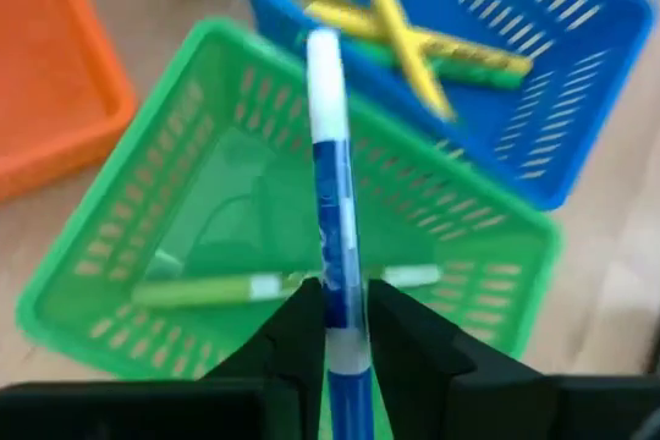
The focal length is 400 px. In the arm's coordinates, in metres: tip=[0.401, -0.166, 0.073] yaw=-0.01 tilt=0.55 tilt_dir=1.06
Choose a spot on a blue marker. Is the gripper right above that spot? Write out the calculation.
Blue marker: at (333, 220)
Spot straight below the gripper: (341, 293)
Error right in the picture: about -0.007 m
Error up in the picture: about 0.018 m
Picture right, in the arm's axes = (cos(yaw), sin(yaw)) = (cos(-0.01), sin(-0.01)) = (1.000, -0.010)
Picture up, in the arm's axes = (-sin(yaw), cos(yaw)) = (0.010, 1.000)
Move = error right * picture right + error up * picture up = -0.007 * (1.000, -0.010) + 0.018 * (0.010, 1.000) = (-0.007, 0.018) m
Target = tip + move = (0.401, -0.166) + (-0.007, 0.018) = (0.394, -0.148) m
Length of the move = sqrt((-0.007)^2 + 0.018^2) = 0.019 m
Lined up (within 0.02 m)? 0.019 < 0.02, so yes
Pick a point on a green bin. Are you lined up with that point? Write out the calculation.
Green bin: at (108, 249)
Spot straight below the gripper: (341, 293)
Error right in the picture: about -0.068 m
Error up in the picture: about 0.014 m
Picture right, in the arm's axes = (cos(yaw), sin(yaw)) = (cos(-0.01), sin(-0.01)) = (1.000, -0.010)
Picture up, in the arm's axes = (-sin(yaw), cos(yaw)) = (0.010, 1.000)
Move = error right * picture right + error up * picture up = -0.068 * (1.000, -0.010) + 0.014 * (0.010, 1.000) = (-0.068, 0.015) m
Target = tip + move = (0.401, -0.166) + (-0.068, 0.015) = (0.333, -0.151) m
Length of the move = sqrt((-0.068)^2 + 0.015^2) = 0.070 m
Lined up (within 0.02 m)? 0.070 >= 0.02, so no
